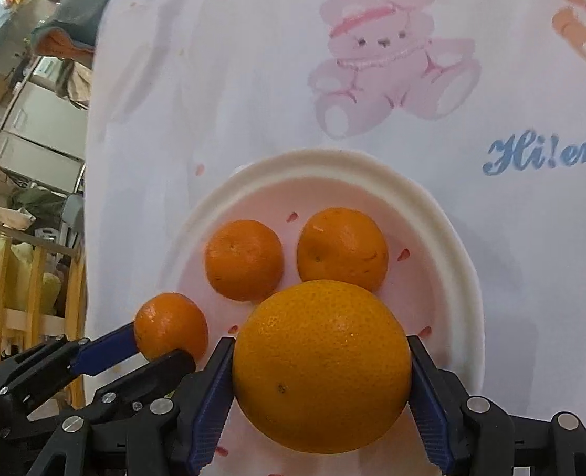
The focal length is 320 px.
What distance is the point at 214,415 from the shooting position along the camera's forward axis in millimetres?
83

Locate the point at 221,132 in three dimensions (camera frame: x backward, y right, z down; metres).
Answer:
(-0.238, -0.056, -0.082)

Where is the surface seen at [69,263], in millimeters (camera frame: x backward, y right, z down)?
(-1744, -1464, 134)

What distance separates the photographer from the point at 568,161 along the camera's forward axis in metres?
0.102

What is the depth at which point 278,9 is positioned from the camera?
0.247 m

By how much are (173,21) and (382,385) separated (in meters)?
0.453

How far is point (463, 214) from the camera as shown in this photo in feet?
0.423

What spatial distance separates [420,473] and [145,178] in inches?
11.75

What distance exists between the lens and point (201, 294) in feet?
0.676

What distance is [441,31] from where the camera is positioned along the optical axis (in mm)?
159

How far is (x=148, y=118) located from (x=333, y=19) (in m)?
0.206

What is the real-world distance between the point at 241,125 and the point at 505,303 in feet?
0.670

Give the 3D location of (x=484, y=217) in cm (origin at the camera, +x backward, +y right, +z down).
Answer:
(-12.3, 8.2, -1.0)

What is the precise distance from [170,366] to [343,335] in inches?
3.82

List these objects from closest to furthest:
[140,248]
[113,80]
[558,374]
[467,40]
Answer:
[558,374] → [467,40] → [140,248] → [113,80]

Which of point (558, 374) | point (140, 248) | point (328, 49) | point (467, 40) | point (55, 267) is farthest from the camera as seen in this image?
point (55, 267)

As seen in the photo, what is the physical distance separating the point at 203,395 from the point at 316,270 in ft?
0.236

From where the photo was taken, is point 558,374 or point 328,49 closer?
point 558,374

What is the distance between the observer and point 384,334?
9.1 centimetres

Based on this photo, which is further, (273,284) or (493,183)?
(273,284)

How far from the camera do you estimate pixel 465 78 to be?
14.3 centimetres

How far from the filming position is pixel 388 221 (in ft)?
0.464

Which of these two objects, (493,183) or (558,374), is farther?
(493,183)
